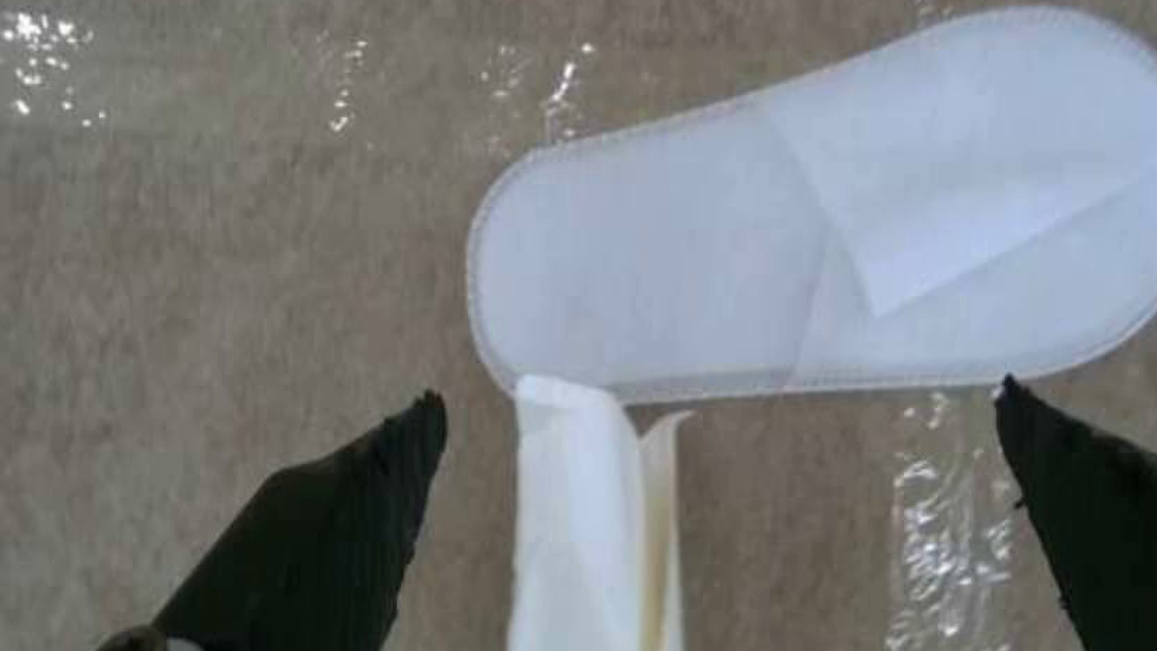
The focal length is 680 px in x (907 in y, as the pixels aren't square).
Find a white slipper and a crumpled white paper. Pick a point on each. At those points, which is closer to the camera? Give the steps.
White slipper: at (839, 208), depth: about 26.3 cm
Crumpled white paper: at (593, 644), depth: about 21.1 cm
Compare the depths: 21.1 < 26.3
Closer: crumpled white paper
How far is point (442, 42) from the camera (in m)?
0.31
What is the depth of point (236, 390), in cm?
29.4
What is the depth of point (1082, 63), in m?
0.26
